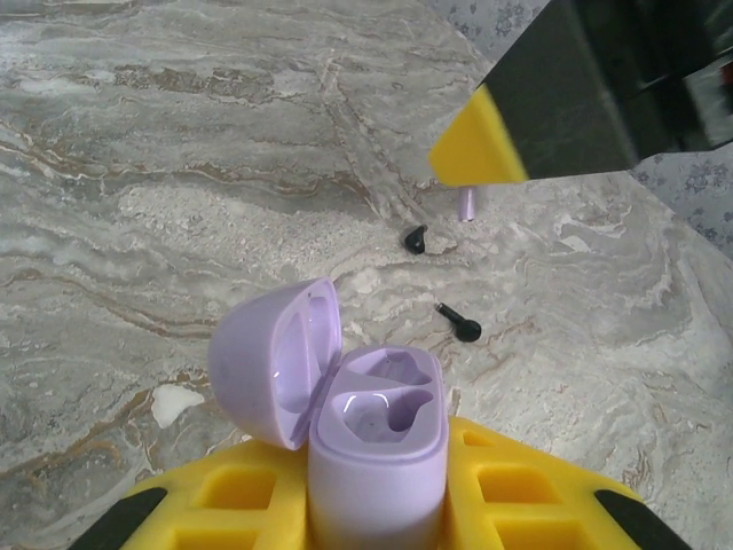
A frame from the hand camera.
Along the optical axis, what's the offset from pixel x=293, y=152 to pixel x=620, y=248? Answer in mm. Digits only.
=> 113
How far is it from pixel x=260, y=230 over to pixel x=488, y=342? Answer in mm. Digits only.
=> 164
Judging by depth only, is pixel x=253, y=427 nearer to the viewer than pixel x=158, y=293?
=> yes
